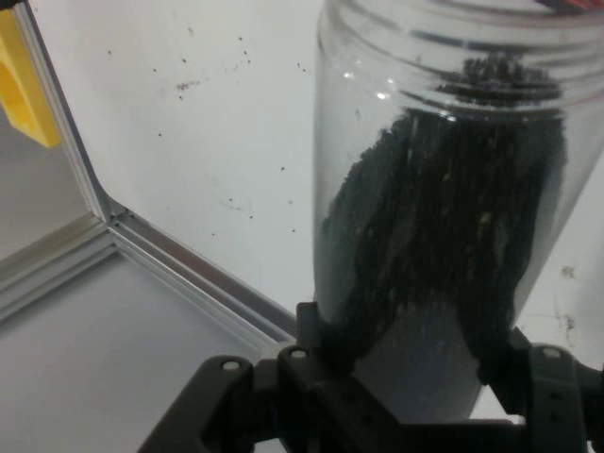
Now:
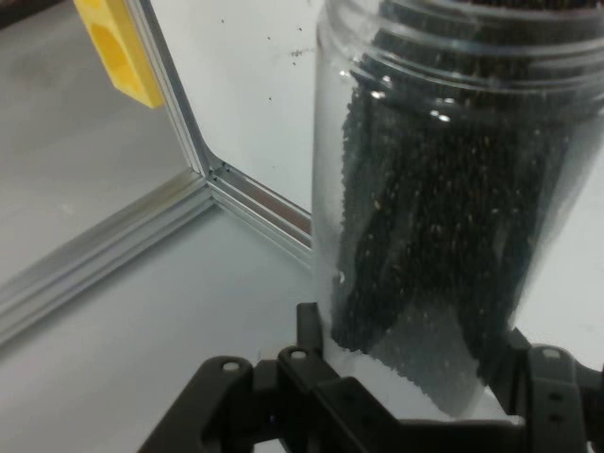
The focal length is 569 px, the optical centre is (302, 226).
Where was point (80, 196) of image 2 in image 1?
out of view
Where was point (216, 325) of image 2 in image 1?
[106, 383]
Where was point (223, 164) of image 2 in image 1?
[125, 210]
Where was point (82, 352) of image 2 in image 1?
out of view
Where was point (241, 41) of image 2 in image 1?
[128, 73]
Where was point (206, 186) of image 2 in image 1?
[106, 232]
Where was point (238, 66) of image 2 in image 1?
[127, 101]
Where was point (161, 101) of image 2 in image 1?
[58, 140]
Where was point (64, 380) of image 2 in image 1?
out of view
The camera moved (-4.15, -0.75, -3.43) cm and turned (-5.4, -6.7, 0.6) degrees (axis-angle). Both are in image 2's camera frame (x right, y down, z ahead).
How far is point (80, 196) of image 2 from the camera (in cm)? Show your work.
Same point in image 1: out of view, so can't triangulate
Depth by eye ≈ 118.5 cm
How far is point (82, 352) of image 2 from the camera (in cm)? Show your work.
Same point in image 1: out of view, so can't triangulate
Depth by eye ≈ 84.8 cm
